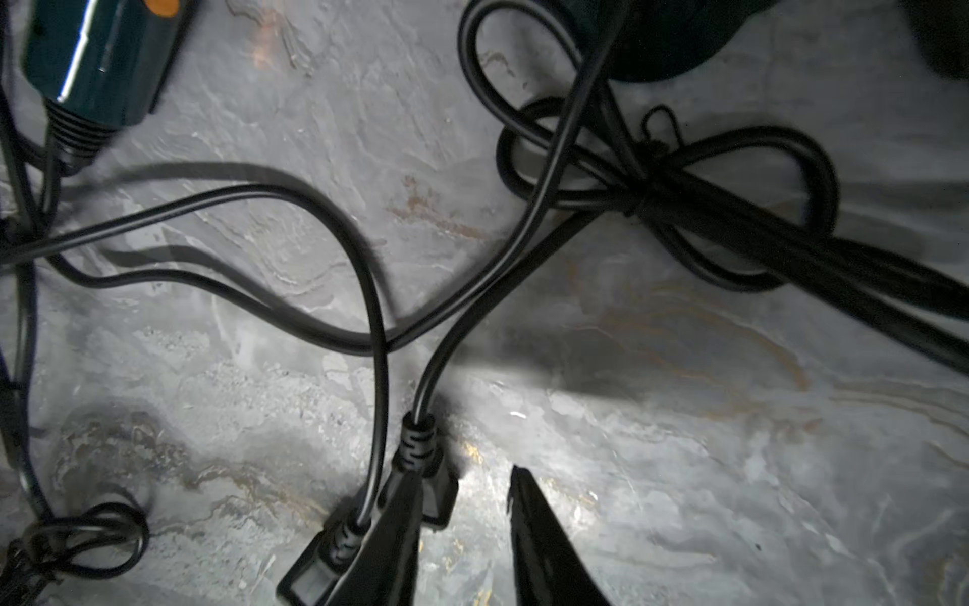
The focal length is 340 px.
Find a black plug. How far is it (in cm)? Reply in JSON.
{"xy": [419, 455], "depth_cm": 11.8}
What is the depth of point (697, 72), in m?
0.10
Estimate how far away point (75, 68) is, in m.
0.12
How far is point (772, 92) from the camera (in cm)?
9.3
